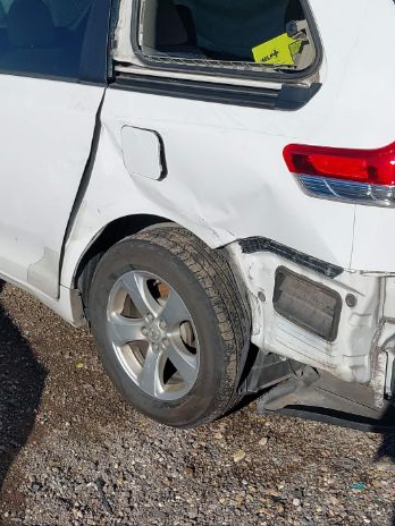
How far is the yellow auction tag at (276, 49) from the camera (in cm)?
294.3
